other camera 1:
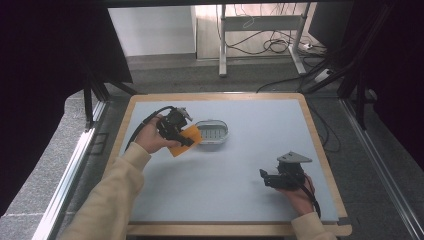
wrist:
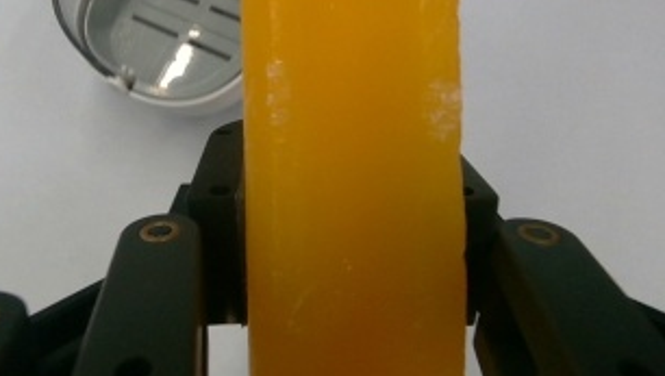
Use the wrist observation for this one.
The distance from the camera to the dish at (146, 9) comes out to 19 cm.
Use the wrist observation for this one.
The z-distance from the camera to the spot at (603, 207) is 23 cm.
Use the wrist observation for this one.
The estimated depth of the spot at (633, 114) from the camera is 24 cm.
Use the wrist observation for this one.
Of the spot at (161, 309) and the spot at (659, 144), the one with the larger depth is the spot at (659, 144).
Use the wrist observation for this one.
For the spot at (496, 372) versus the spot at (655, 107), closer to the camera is the spot at (496, 372).
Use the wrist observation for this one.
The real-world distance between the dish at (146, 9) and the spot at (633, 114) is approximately 23 cm.
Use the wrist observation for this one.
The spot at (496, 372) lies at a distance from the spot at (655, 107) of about 22 cm.
